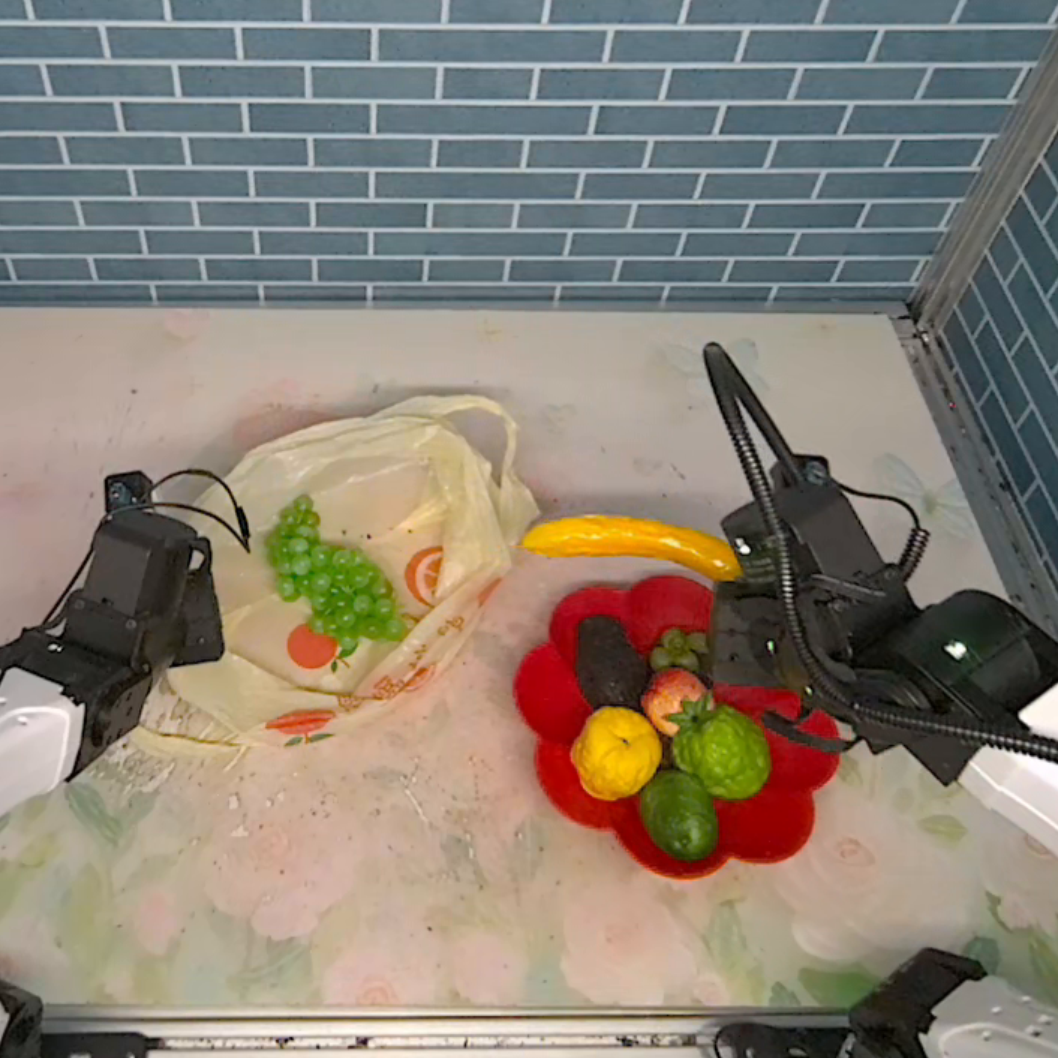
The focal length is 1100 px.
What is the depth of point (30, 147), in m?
1.106
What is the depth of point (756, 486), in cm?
57.4
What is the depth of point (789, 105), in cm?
106.8
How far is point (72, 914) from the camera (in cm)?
83.3
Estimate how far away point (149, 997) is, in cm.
79.5
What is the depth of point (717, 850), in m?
0.811
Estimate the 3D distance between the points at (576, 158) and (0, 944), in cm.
86.3
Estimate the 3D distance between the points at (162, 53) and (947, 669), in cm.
82.4
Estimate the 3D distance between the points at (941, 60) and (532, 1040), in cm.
92.1
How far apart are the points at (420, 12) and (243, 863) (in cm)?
73.8
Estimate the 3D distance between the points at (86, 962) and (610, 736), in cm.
42.6
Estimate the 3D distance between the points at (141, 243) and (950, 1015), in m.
0.973
